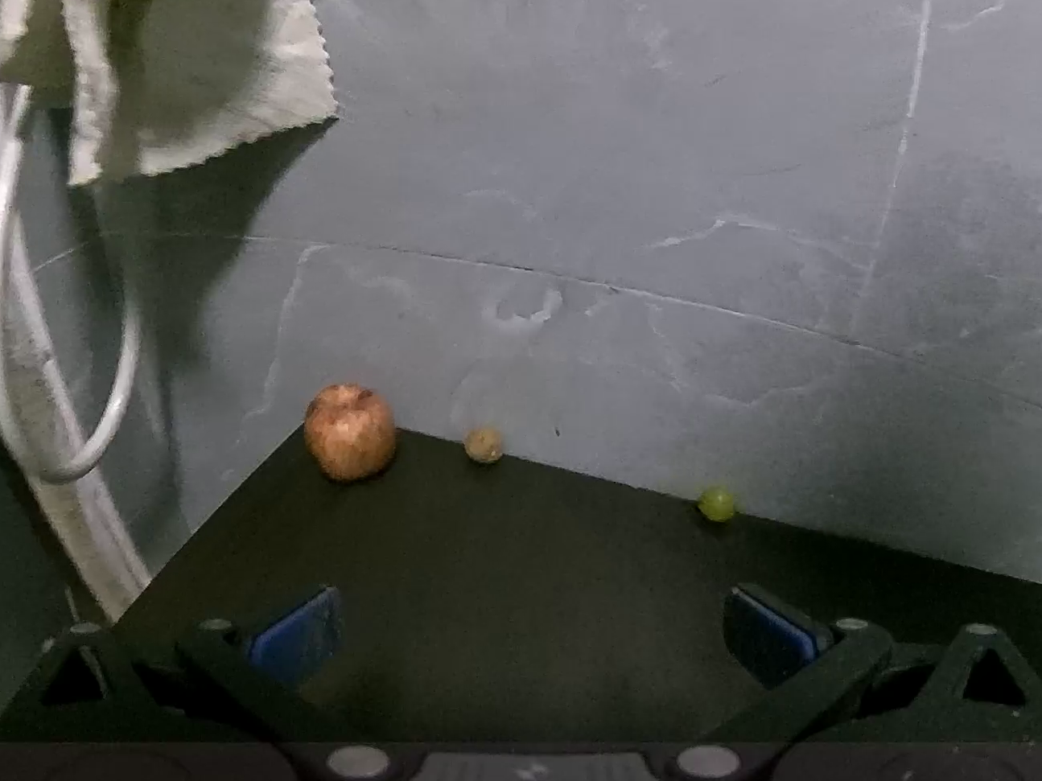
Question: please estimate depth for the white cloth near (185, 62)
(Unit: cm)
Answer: 25.5 centimetres

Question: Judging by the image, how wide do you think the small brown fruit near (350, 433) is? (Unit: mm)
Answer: 61 millimetres

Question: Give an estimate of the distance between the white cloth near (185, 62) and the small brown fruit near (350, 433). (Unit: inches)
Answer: 10.4 inches

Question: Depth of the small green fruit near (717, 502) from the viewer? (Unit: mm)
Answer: 384 millimetres

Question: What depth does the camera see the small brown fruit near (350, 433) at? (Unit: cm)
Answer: 36.4 centimetres

